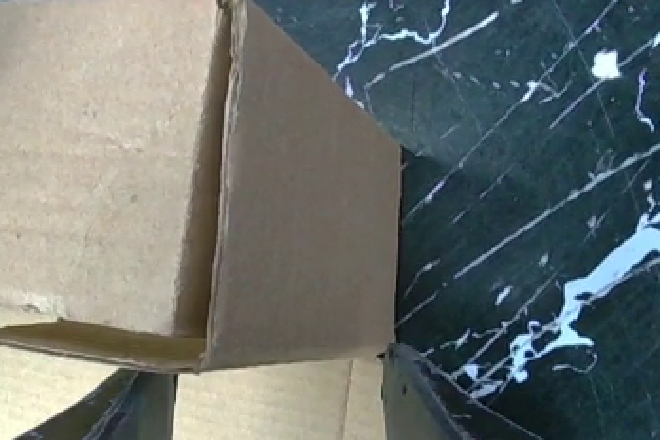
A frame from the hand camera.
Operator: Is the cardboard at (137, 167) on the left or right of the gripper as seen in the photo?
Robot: Left, I think.
